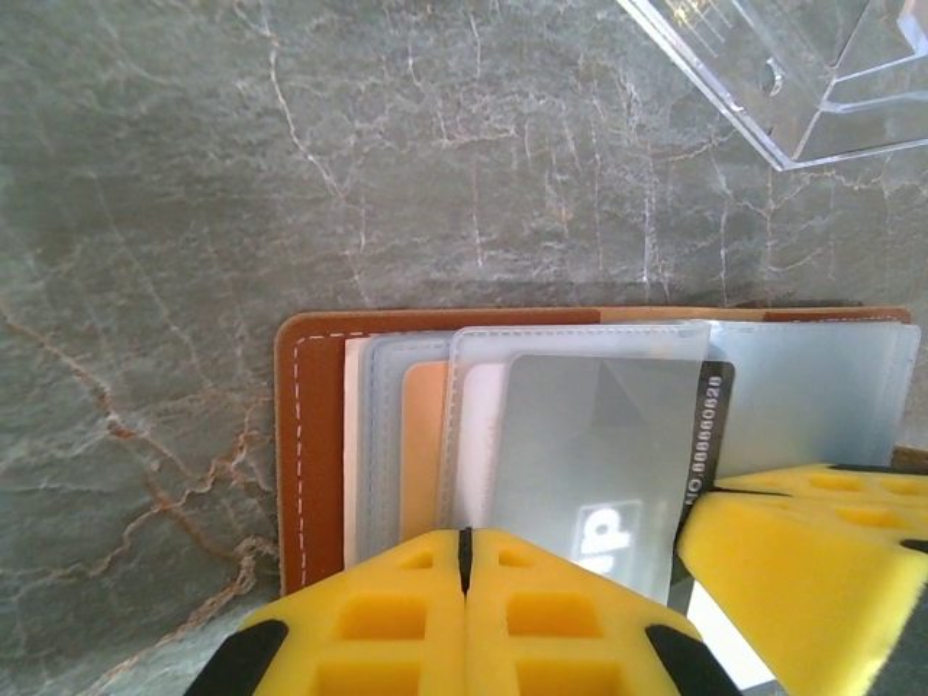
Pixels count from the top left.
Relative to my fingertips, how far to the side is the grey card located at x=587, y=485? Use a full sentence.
The side offset from the fingertips to the grey card located at x=587, y=485 works out to 0.9 in to the right.
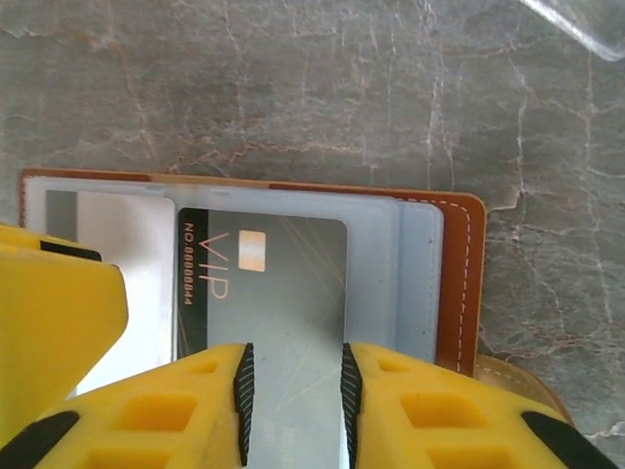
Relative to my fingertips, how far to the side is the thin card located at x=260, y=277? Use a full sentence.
The side offset from the fingertips to the thin card located at x=260, y=277 works out to 0.4 in to the left.
